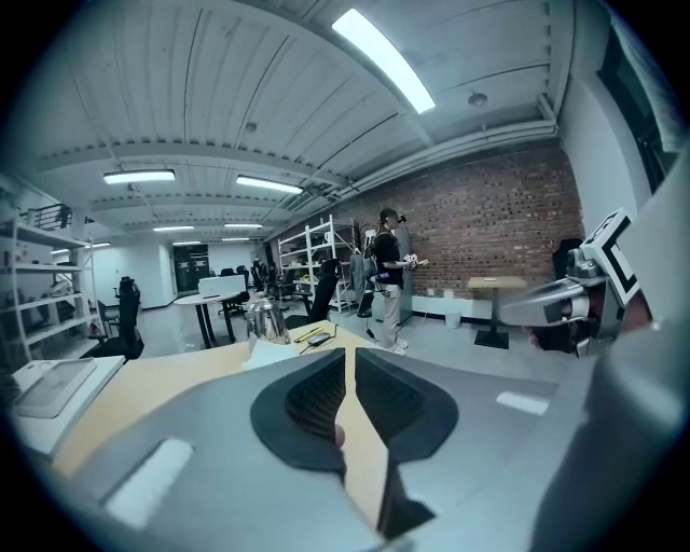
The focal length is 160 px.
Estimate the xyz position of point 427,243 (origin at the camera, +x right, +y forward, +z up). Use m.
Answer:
(1.307, 2.477, 0.456)

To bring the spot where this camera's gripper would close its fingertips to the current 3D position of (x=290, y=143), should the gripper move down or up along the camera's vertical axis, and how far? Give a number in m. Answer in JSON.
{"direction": "up", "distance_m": 1.930}

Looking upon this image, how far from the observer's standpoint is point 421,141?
2.046 metres

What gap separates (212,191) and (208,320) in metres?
2.711

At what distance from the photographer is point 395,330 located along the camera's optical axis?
1.650 metres

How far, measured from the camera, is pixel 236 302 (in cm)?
308.8

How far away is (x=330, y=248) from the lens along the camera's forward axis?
381.5 cm

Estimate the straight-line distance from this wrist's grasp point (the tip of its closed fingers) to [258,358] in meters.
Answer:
0.405

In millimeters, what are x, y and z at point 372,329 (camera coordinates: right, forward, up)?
(381, 2366, -888)

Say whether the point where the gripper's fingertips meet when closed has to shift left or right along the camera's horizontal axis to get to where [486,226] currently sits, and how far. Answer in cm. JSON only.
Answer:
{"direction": "right", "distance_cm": 192.3}

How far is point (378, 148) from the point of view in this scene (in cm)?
227.2

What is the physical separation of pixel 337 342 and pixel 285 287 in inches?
134.57

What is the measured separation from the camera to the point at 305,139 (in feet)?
6.312

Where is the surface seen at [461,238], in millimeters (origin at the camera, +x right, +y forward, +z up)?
(1687, 2084, 475)

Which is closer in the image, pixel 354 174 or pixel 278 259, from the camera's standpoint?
pixel 354 174

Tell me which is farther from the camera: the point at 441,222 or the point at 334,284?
the point at 441,222

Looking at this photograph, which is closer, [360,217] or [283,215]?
[360,217]

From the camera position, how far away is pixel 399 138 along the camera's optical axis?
2.014 meters

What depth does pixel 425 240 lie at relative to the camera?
2.494 m

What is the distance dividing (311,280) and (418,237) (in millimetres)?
2600

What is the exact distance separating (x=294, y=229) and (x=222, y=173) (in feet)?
9.598

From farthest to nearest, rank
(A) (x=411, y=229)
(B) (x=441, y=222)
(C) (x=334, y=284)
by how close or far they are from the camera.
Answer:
(A) (x=411, y=229)
(B) (x=441, y=222)
(C) (x=334, y=284)

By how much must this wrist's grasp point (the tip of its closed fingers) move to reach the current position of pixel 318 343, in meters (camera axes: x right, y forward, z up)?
(-0.121, 0.491, -0.232)

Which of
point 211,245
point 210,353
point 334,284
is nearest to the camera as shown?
point 210,353

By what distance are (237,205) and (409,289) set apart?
4.252 m

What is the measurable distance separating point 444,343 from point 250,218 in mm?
5650

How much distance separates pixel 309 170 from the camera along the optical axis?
2.649 meters
